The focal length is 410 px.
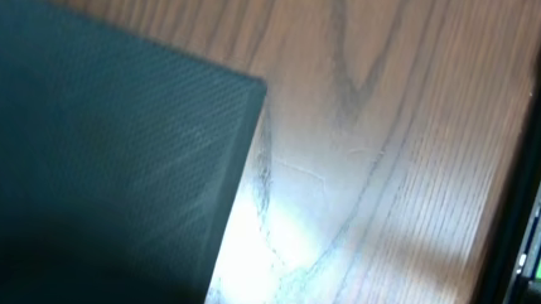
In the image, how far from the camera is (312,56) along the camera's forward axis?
0.191 metres

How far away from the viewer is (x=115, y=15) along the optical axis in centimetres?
14.9

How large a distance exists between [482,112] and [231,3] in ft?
0.592

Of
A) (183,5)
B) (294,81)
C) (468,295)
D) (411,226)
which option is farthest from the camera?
(468,295)

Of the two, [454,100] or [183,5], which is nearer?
[183,5]

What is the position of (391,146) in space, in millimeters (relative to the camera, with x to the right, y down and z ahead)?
(67, -3, 224)

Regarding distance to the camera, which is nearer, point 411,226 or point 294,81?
point 294,81

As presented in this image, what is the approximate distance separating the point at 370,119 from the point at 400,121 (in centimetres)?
2.3

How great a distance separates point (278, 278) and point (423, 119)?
122 mm

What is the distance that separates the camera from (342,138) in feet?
0.676

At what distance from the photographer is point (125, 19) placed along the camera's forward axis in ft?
0.493

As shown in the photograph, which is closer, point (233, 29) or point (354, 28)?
point (233, 29)

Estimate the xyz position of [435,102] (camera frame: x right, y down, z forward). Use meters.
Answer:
(0.096, -0.029, 0.237)

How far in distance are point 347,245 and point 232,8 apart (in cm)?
13.0

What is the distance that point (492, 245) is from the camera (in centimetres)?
28.7

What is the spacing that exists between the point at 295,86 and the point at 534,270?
0.771 feet

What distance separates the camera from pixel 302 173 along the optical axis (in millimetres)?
196

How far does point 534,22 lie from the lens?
27.6 cm

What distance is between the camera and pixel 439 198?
0.250 meters

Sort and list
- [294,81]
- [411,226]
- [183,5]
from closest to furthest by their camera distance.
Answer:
[183,5], [294,81], [411,226]

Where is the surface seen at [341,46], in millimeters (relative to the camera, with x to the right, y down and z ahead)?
(34, -50, 199)

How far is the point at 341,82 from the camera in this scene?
0.660ft

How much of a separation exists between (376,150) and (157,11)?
12.7 cm
